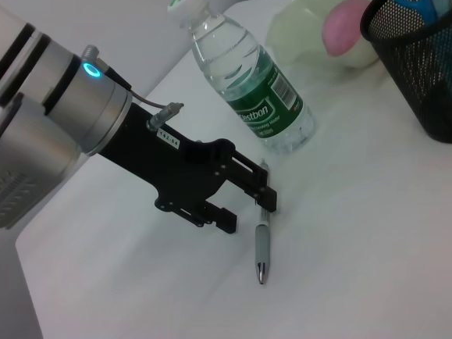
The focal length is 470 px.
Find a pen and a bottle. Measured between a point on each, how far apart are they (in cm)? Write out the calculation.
Pen: pixel (261, 249), depth ≈ 38.9 cm
Bottle: pixel (246, 81), depth ≈ 42.0 cm
Offset in the image plane ≈ 14.3 cm
Depth offset = 42.0 - 38.9 = 3.1 cm
Straight-line distance = √(offset in the image plane² + depth offset²) = √(14.3² + 3.1²) = 14.6 cm
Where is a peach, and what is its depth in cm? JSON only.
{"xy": [345, 27], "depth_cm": 46.1}
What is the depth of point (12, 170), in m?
0.267
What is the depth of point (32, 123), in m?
0.268
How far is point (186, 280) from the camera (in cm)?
43.7
